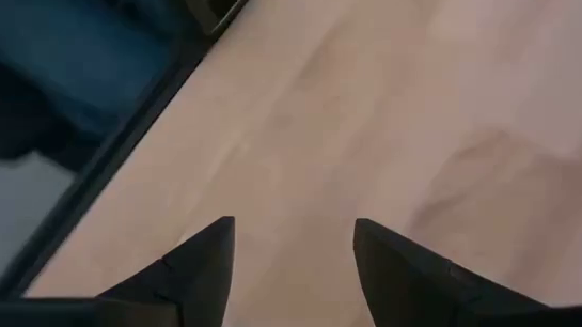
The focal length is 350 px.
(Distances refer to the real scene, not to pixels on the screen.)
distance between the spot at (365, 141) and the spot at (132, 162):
132 millimeters
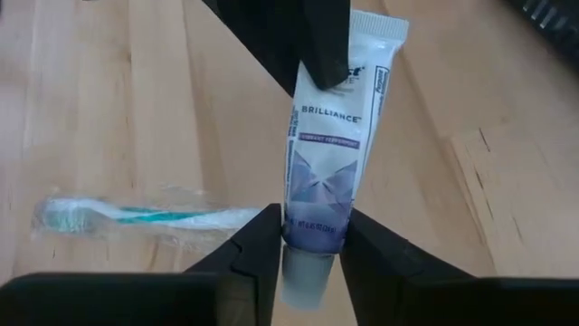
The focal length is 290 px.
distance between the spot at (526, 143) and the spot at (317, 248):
135 millimeters
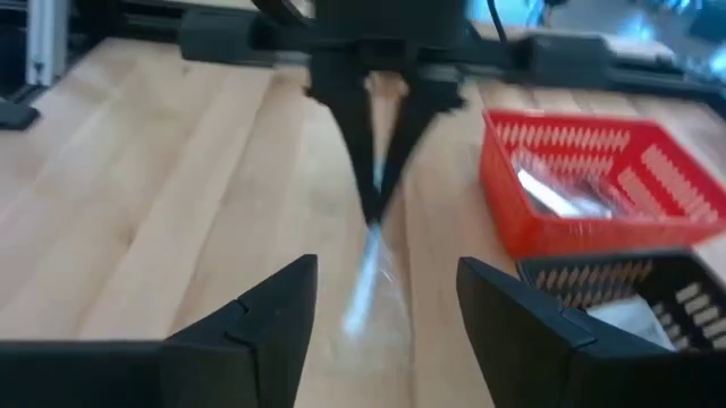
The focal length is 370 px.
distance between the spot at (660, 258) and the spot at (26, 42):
584 millimeters
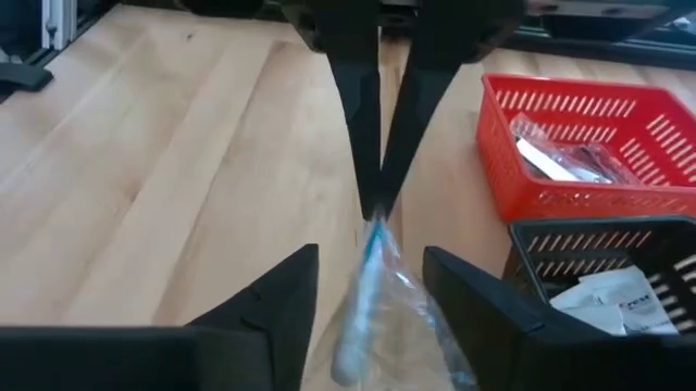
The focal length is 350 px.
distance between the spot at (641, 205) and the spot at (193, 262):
282 millimeters
